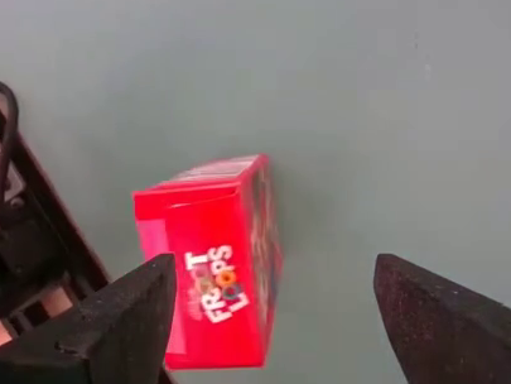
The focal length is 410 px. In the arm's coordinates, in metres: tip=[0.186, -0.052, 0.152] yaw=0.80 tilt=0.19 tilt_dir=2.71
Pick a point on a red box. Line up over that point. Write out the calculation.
Red box: at (206, 212)
Spot straight below the gripper: (272, 194)
Error right in the picture: about -0.025 m
Error up in the picture: about 0.007 m (measured in the arm's xy plane; from this camera angle, the point appears below the landing spot)
Picture right, in the arm's axes = (cos(yaw), sin(yaw)) = (cos(0.80), sin(0.80)) = (0.697, 0.717)
Picture up, in the arm's axes = (-sin(yaw), cos(yaw)) = (-0.717, 0.697)
Move = error right * picture right + error up * picture up = -0.025 * (0.697, 0.717) + 0.007 * (-0.717, 0.697) = (-0.022, -0.013) m
Goal = tip + move = (0.186, -0.052) + (-0.022, -0.013) = (0.164, -0.065) m
Distance to move = sqrt((-0.022)^2 + (-0.013)^2) = 0.026 m
Lined up already (within 0.02 m)? 0.026 >= 0.02, so no
